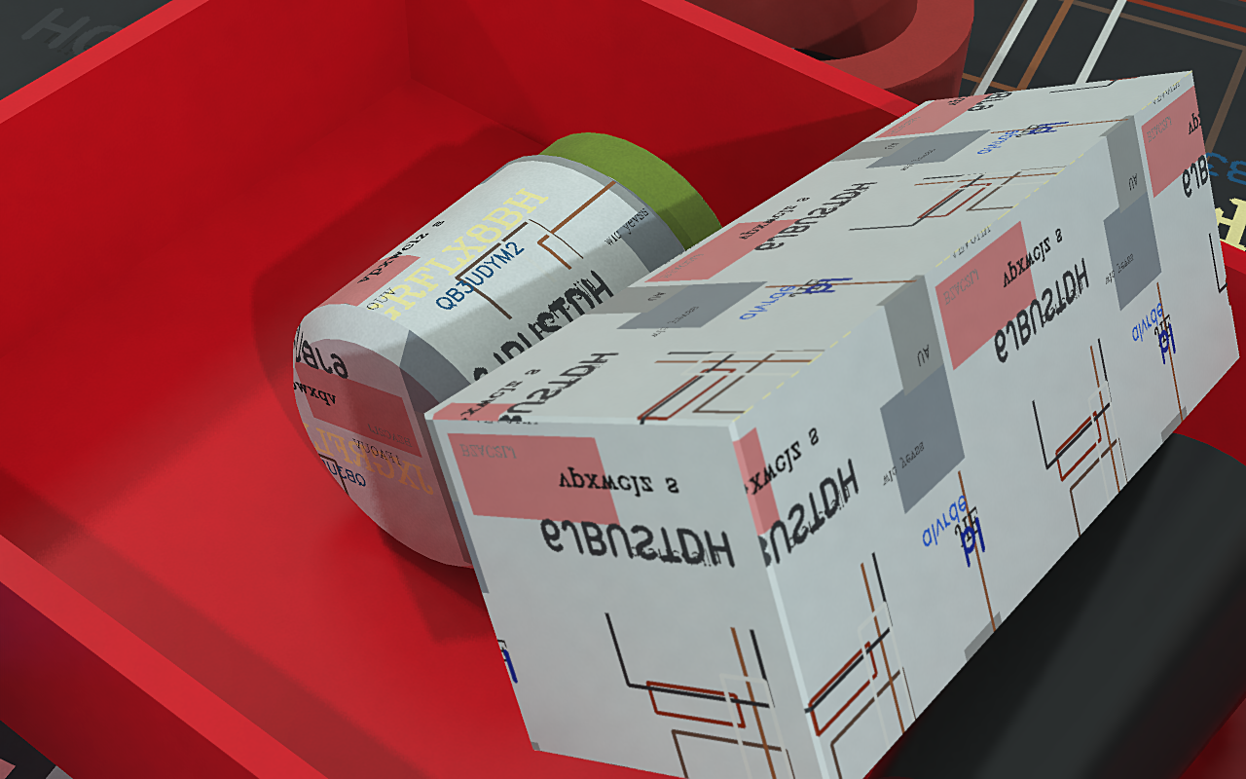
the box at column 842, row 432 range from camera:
30.5 centimeters
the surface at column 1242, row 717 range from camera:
43.5 centimeters
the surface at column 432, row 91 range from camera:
60.3 centimeters
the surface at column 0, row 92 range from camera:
60.1 centimeters
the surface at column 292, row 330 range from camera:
52.1 centimeters
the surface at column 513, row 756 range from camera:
42.2 centimeters
